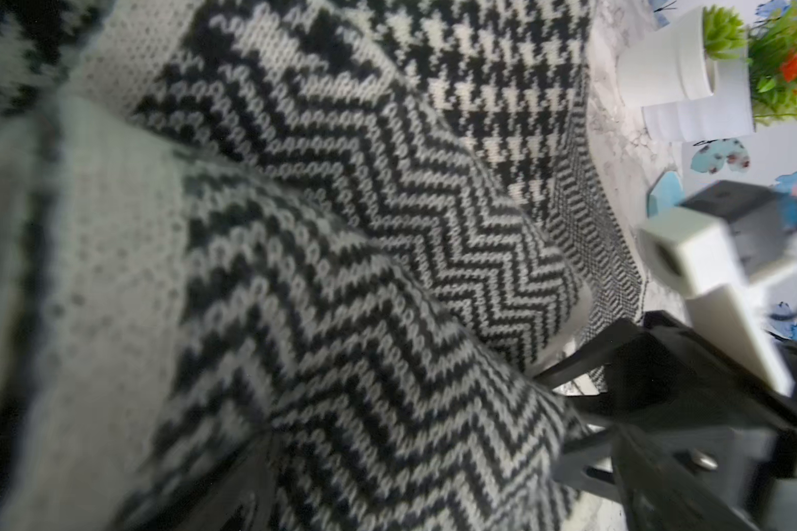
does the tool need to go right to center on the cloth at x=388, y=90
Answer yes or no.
no

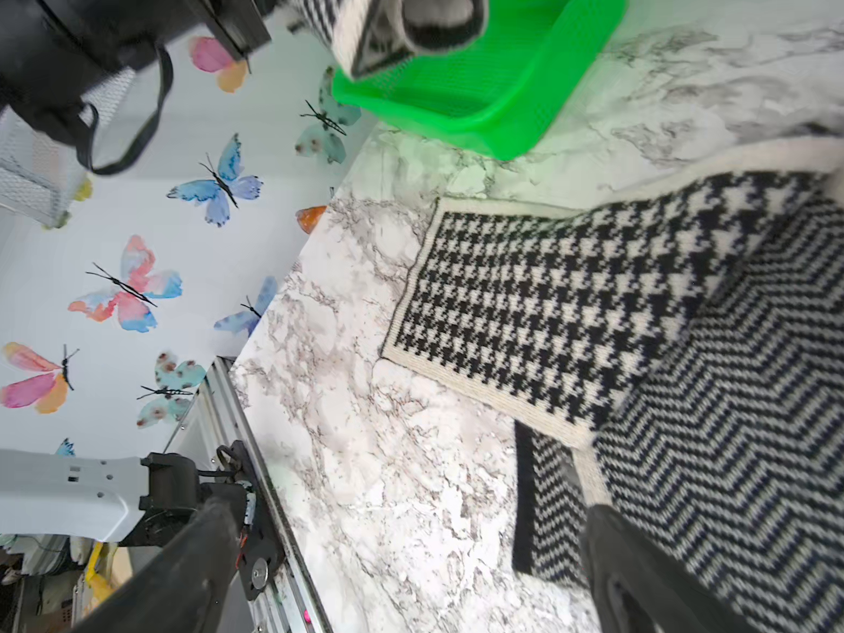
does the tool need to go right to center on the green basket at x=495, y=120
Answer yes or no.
yes

